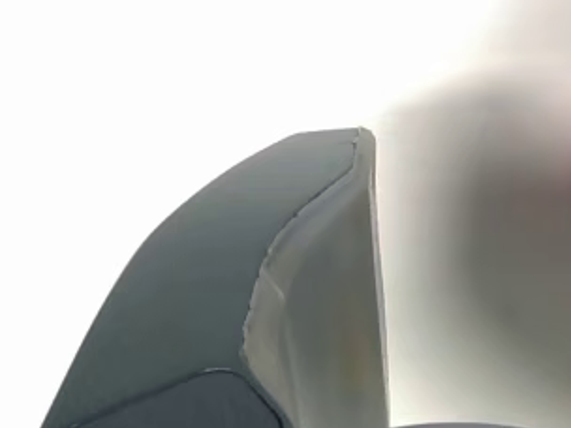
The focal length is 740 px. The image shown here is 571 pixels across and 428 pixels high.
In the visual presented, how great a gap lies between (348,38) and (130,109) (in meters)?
0.07

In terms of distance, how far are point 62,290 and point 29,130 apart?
5.9cm

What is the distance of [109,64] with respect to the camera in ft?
0.76

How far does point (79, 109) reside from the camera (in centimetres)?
24.2

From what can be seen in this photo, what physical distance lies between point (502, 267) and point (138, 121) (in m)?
0.12

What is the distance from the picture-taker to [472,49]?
20.0 centimetres

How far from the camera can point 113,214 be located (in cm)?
25.4

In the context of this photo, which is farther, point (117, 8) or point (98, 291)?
point (98, 291)

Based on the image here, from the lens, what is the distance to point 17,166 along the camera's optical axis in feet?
0.84

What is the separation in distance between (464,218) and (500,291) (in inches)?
1.07

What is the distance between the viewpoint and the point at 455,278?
22.8cm

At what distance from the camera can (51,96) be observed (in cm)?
24.3

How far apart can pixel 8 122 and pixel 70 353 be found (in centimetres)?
8.9

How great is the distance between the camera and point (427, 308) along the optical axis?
0.769ft

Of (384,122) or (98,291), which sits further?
(98,291)

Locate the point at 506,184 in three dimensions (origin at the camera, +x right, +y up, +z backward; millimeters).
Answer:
(65, 9, -212)

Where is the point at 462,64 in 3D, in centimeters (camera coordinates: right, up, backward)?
(5.0, 4.2, -20.2)

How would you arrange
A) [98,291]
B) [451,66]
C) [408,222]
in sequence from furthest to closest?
[98,291] → [408,222] → [451,66]

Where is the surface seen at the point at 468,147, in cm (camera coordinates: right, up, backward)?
(5.4, 2.0, -21.1)

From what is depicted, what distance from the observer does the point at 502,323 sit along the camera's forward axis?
0.23 meters

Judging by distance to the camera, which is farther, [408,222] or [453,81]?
[408,222]

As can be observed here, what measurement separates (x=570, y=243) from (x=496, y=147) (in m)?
0.04

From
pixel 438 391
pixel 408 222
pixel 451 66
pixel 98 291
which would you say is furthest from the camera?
pixel 98 291
